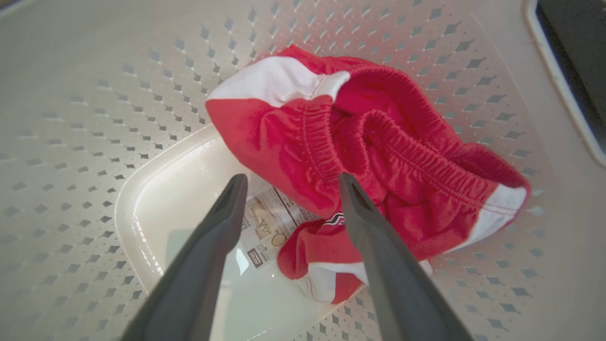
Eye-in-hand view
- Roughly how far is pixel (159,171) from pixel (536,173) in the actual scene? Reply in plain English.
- Pixel (159,171) and pixel (536,173) sit about 0.265 metres from each other.
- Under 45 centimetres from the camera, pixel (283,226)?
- Yes.
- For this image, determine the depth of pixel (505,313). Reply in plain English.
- Seen from the camera, pixel (505,313) lies at a depth of 0.121 metres.
